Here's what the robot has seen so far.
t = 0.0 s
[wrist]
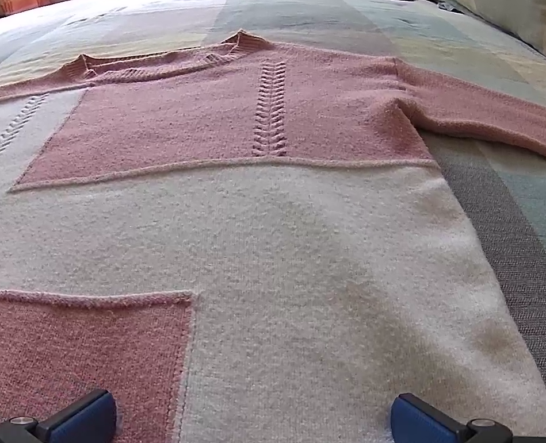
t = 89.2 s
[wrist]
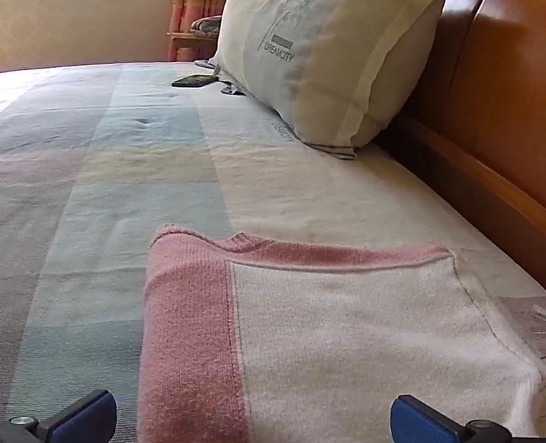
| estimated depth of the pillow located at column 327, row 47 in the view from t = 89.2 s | 69.4 cm. |
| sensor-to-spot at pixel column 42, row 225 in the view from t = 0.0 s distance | 21.9 cm. |
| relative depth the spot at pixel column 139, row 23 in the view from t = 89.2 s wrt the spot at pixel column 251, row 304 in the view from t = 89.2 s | 184.3 cm. |
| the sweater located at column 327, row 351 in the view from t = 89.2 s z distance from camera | 23.2 cm. |
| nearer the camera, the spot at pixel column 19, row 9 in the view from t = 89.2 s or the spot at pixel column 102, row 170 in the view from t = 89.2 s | The spot at pixel column 102, row 170 in the view from t = 89.2 s. |
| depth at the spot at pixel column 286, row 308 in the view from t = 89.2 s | 25.9 cm. |
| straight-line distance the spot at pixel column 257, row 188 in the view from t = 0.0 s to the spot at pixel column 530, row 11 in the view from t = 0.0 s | 70.3 cm. |
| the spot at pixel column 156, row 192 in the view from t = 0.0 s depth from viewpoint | 23.7 cm. |
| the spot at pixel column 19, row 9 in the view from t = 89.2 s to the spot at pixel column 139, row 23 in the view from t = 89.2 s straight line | 69.6 cm. |
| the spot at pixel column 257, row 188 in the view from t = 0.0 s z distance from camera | 23.5 cm. |
